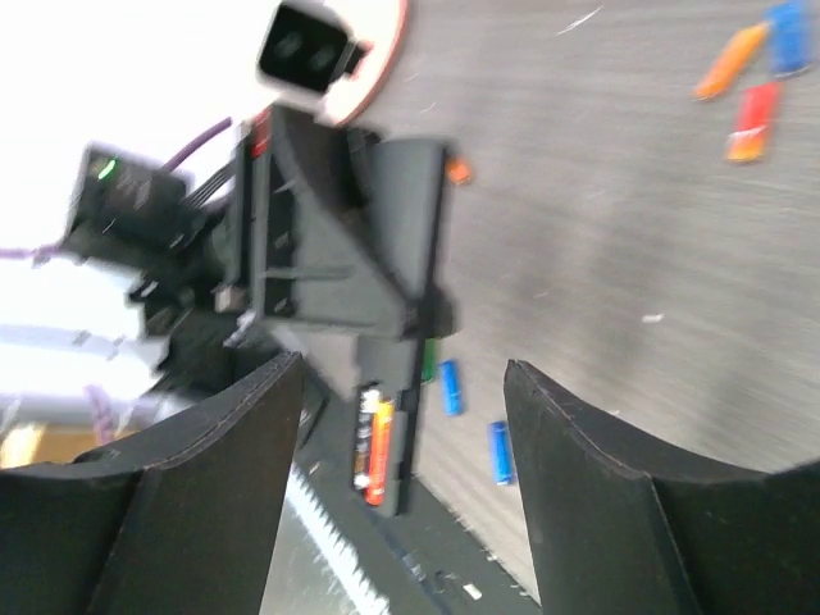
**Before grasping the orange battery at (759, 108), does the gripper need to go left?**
No.

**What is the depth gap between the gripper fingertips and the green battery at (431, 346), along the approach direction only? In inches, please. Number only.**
1.2

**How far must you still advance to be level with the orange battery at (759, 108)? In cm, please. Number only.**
17.4

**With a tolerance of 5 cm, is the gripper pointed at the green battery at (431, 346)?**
Yes.

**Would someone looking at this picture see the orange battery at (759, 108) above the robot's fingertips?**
Yes.

